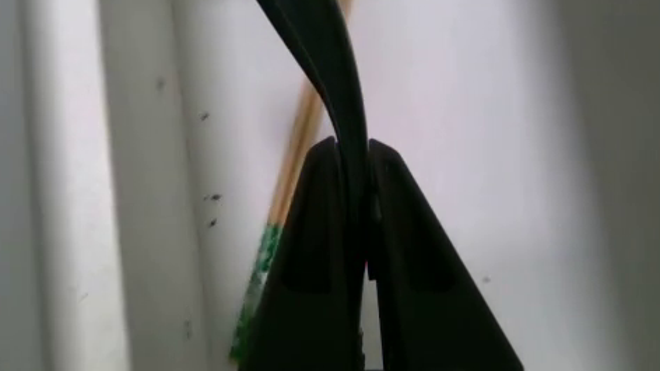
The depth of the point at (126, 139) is 12.9 centimeters.
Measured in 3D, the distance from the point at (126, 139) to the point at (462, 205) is 19.0 centimeters.
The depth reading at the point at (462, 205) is 26.2 centimeters.
